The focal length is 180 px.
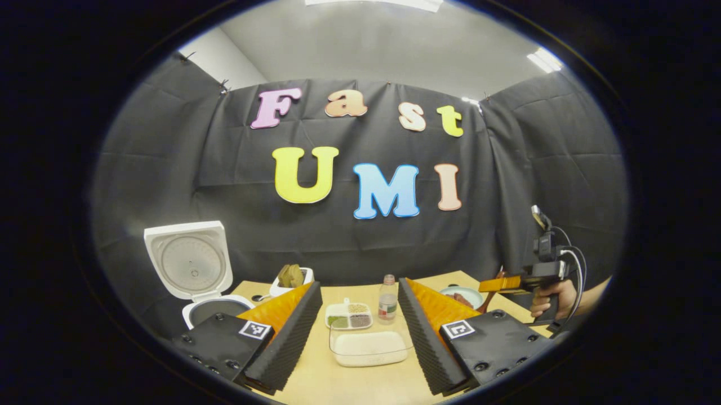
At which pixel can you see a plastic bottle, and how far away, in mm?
[387,307], 491 mm

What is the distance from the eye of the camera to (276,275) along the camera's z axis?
0.881m

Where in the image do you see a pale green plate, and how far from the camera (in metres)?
[467,293], 0.624 metres

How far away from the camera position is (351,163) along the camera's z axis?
3.090ft

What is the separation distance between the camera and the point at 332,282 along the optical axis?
93.6cm

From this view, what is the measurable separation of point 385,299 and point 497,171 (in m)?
1.032

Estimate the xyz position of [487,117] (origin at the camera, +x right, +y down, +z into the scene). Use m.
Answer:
(0.895, -0.703, 0.893)

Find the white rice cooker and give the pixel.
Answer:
[209,304]

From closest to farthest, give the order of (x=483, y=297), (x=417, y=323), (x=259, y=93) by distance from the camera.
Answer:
(x=417, y=323), (x=483, y=297), (x=259, y=93)

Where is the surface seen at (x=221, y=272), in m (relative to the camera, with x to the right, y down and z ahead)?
(-0.427, 0.235, 0.387)

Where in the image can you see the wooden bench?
[338, 382]

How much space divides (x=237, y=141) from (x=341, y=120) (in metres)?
0.638

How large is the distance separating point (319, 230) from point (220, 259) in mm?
569

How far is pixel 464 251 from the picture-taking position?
1.041 meters

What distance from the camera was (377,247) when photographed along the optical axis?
96.5 cm

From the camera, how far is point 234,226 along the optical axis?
0.816 meters

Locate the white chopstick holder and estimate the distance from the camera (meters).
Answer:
(290, 281), 0.559 meters

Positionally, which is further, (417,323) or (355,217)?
(355,217)

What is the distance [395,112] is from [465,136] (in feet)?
1.784

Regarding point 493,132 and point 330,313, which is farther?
point 493,132

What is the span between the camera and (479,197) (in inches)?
40.97

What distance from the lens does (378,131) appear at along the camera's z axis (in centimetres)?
95.9
